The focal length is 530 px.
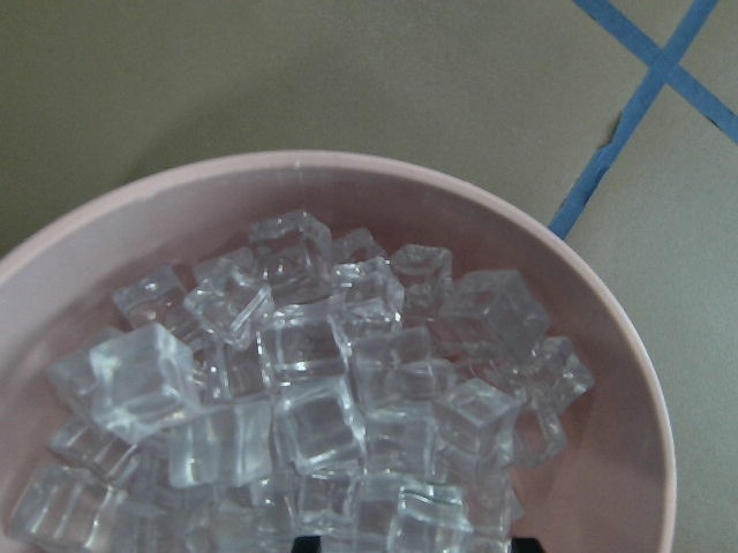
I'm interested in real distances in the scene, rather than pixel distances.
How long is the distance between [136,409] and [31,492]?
55mm

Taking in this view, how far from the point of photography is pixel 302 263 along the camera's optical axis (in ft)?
0.554

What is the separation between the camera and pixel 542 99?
0.230 metres

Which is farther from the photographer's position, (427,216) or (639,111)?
(639,111)

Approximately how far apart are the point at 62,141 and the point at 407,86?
13.4 centimetres

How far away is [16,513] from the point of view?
6.34 inches

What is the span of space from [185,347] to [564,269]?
110 mm

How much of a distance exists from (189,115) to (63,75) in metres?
0.046

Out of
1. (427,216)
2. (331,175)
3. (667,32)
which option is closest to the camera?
(331,175)

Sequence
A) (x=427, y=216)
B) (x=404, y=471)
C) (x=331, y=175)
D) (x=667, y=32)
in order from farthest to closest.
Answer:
1. (x=667, y=32)
2. (x=404, y=471)
3. (x=427, y=216)
4. (x=331, y=175)

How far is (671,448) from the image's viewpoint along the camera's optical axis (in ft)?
0.481

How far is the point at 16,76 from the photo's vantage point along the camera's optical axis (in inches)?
7.59

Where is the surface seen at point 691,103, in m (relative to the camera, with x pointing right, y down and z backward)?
(0.147, -0.079, -0.244)

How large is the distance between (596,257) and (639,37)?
0.099m

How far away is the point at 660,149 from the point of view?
244mm

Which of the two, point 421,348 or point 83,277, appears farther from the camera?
point 421,348

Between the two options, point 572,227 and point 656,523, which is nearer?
point 656,523

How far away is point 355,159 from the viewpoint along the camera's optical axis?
12.0 centimetres

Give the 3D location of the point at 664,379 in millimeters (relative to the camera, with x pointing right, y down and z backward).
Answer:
(145, 52, -262)

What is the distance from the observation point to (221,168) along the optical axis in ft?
0.377

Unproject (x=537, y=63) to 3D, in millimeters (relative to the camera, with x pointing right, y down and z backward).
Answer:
(72, -90, -228)

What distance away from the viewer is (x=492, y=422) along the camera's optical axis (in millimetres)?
168

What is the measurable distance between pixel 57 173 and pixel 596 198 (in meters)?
0.224
